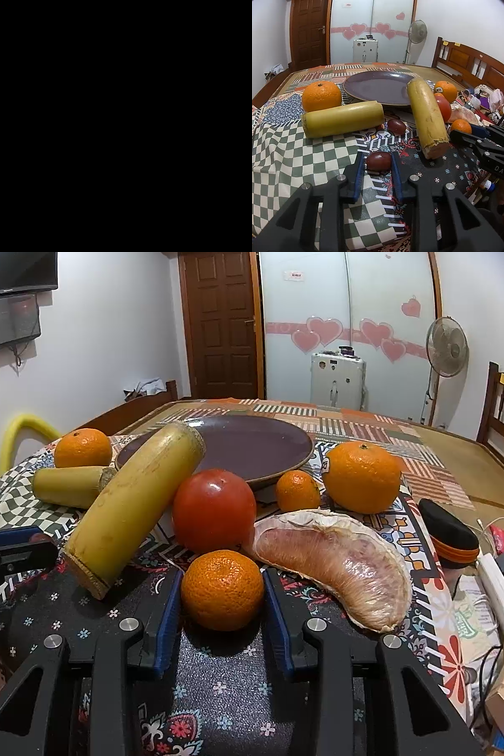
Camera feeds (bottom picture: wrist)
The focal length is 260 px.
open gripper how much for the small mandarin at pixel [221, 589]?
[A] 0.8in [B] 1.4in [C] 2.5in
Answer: B
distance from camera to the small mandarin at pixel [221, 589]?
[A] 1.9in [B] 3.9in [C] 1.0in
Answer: B
